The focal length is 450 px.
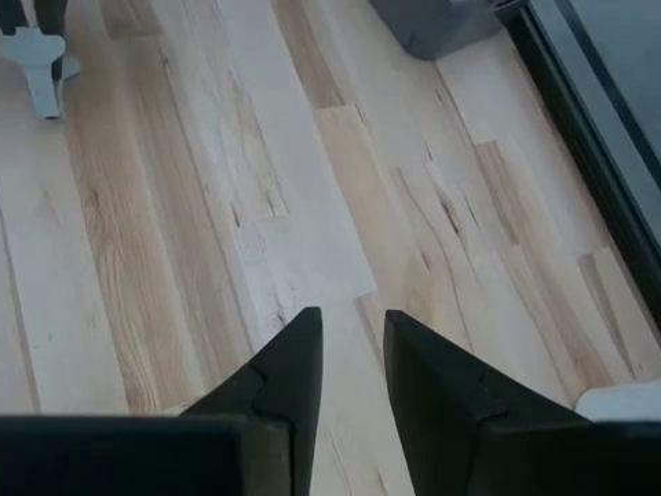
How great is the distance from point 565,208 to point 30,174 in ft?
1.349

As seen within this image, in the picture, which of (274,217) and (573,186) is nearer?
(274,217)

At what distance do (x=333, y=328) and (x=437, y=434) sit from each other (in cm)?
23.2

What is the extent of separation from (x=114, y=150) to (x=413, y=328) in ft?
0.899

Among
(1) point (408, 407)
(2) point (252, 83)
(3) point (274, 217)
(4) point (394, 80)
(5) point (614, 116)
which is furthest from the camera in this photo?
(5) point (614, 116)

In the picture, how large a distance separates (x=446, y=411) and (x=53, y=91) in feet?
1.024

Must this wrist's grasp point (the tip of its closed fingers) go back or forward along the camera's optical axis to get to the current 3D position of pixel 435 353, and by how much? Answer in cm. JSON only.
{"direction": "back", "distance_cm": 2.8}

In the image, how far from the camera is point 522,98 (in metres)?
0.420

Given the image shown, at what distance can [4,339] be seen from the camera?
0.811 ft

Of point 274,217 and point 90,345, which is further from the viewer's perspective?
point 274,217

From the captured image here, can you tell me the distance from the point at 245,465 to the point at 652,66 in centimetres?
61.5

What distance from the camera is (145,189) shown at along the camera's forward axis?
0.972 ft

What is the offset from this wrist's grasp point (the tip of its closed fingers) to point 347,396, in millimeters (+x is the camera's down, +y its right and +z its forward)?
(78, 5, 184)

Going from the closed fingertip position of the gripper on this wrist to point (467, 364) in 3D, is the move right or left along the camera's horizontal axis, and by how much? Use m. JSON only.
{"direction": "right", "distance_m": 0.017}

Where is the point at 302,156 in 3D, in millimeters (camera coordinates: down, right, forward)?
(-69, -22, 337)

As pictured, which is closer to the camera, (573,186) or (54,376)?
(54,376)

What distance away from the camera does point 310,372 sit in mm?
77

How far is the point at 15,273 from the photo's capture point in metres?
0.259

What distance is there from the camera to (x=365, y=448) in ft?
0.940

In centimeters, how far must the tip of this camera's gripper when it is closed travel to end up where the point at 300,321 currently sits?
1.7

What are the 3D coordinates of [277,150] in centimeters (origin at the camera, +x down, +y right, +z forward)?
(-7.2, -4.0, 33.3)

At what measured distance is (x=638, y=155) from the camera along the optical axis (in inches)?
17.14

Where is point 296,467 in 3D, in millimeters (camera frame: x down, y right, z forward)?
(32, -5, 66)

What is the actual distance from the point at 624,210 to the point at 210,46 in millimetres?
372

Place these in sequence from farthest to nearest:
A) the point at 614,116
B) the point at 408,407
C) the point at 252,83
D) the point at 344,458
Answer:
1. the point at 614,116
2. the point at 252,83
3. the point at 344,458
4. the point at 408,407

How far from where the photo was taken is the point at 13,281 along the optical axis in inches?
10.12

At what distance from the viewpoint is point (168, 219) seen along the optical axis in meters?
0.295
